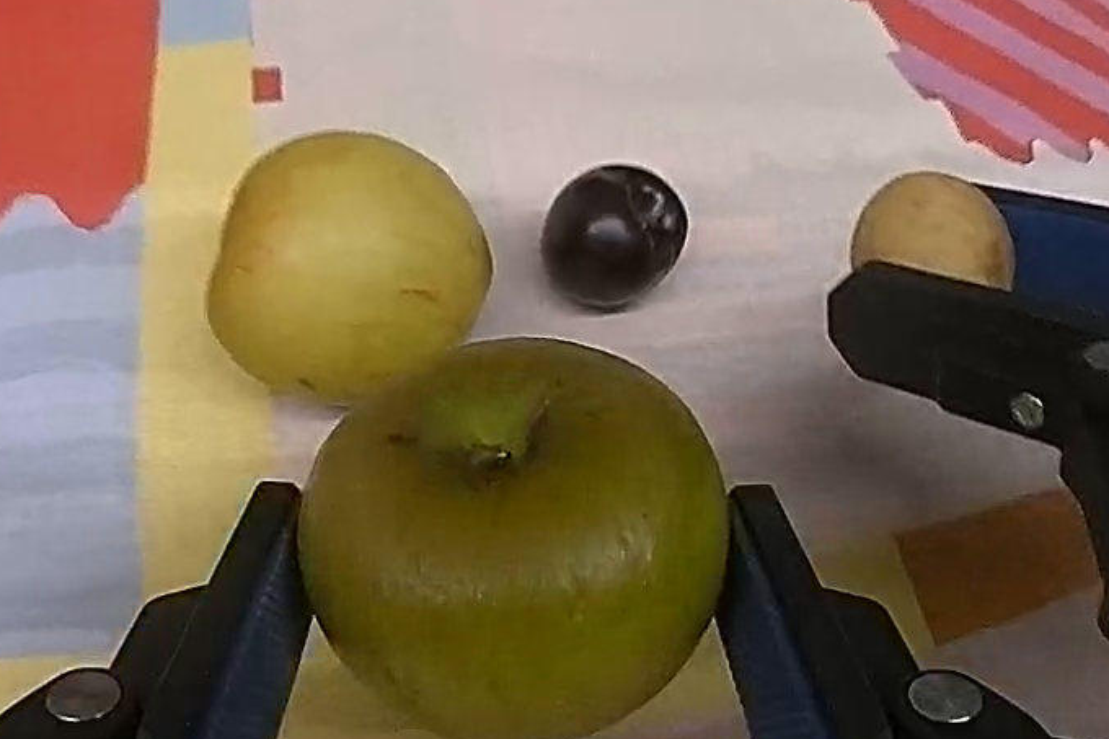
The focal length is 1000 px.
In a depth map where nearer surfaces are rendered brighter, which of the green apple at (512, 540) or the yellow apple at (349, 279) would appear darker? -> The yellow apple.
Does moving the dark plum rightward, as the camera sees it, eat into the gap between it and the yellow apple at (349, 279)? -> No.
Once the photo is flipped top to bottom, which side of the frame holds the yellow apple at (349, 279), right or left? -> Left.
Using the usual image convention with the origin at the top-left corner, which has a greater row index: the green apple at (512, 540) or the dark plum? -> The green apple.
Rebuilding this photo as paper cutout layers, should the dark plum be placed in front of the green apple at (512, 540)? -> No.
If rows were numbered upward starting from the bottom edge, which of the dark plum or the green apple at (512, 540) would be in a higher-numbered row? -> The dark plum.
